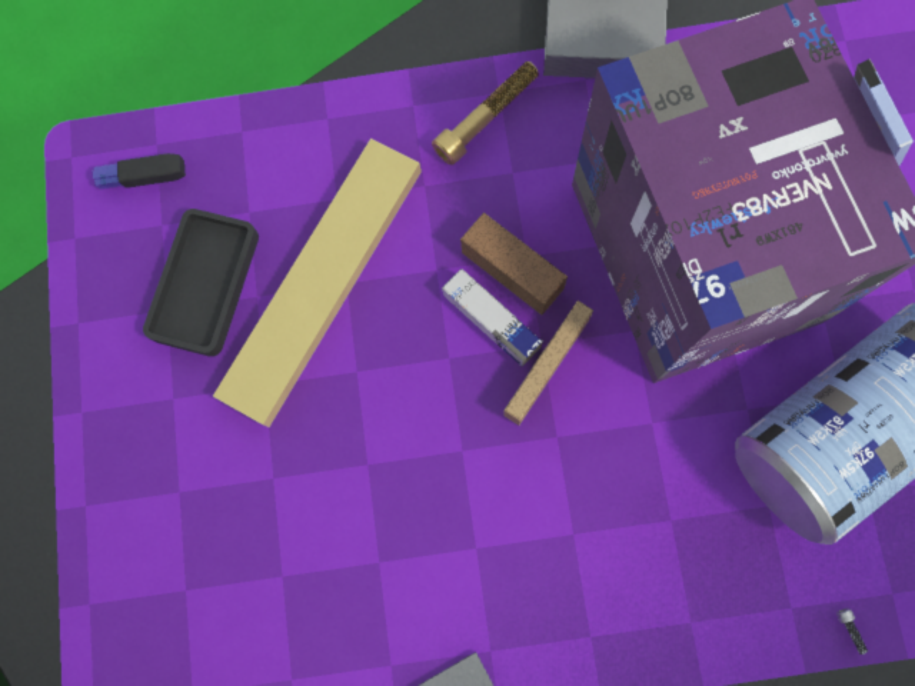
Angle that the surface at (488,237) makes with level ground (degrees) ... 0°
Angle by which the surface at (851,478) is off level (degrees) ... 17°
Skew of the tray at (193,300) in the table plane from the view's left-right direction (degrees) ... 75°
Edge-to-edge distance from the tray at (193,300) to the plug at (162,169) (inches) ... 1 inch
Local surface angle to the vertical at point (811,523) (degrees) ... 1°
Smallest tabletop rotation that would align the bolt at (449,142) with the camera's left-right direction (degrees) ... 45°
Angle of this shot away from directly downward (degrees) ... 13°
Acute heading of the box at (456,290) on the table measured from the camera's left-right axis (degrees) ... 44°
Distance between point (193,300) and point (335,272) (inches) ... 3 inches
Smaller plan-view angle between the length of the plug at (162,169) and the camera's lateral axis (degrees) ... 8°
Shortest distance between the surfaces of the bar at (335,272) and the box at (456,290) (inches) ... 2 inches
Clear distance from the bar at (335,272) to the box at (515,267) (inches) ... 2 inches
